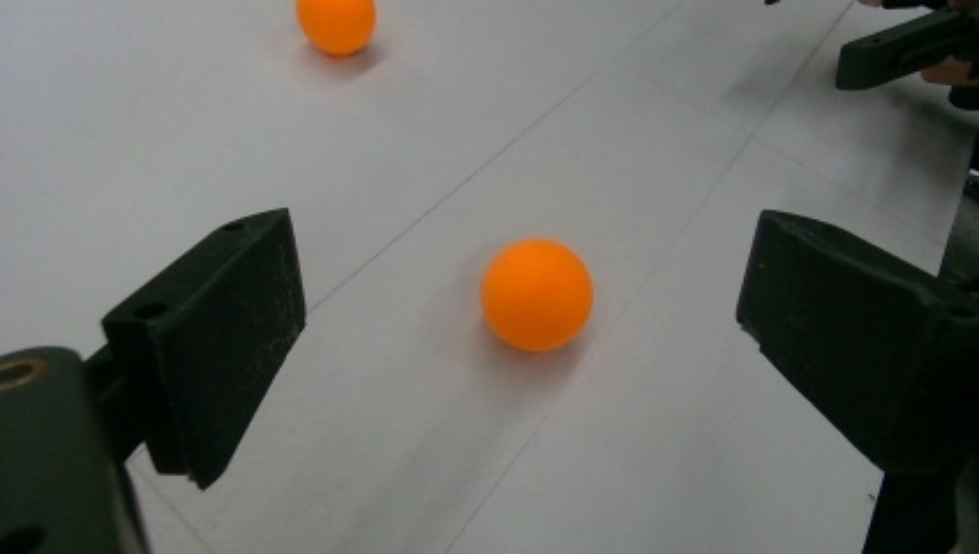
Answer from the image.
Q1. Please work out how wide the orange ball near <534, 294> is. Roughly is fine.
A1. It's about 0.04 m across.

